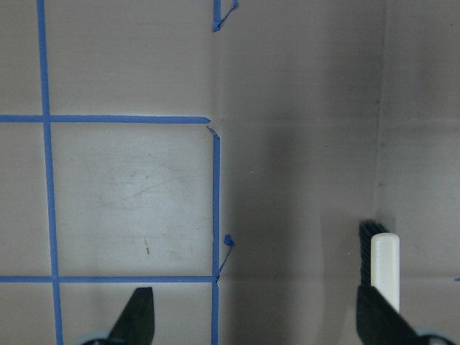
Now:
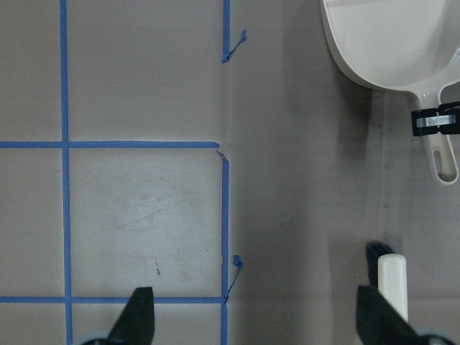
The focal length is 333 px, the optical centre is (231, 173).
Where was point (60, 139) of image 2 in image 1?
[40, 113]
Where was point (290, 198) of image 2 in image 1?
[283, 176]
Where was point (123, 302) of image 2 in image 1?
[113, 283]
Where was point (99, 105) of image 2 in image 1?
[82, 76]
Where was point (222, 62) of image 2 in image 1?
[213, 30]
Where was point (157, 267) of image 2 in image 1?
[147, 246]
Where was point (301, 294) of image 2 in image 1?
[293, 272]
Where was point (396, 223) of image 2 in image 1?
[390, 202]
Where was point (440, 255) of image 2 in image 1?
[433, 234]
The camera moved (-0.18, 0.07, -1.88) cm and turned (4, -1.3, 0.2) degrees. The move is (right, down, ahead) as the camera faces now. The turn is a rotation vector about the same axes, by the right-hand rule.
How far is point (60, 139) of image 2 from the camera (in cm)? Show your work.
Same point in image 1: (40, 113)
Lens distortion: small
Without the rotation = (40, 113) rotated by (-4, 1.3, -0.2) degrees = (52, 138)
Parallax in x = 52 - 60 = -8 px, too small to triangulate
Estimated depth ≈ 50.3 cm
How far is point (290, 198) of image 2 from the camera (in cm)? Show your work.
Same point in image 1: (283, 176)
Lens distortion: small
Without the rotation = (283, 176) rotated by (-4, 1.3, -0.2) degrees = (291, 199)
Parallax in x = 291 - 290 = 1 px, too small to triangulate
Estimated depth ≈ 51.1 cm
